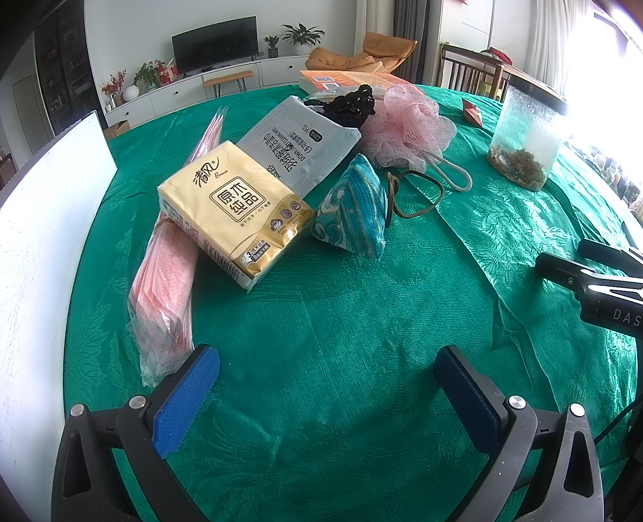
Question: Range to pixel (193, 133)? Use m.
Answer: 0.293

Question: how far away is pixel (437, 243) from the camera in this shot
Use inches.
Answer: 6.0

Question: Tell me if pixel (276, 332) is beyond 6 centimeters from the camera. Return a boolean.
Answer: True

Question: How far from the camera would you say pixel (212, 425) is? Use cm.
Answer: 8.8

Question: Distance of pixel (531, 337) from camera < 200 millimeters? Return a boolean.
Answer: True

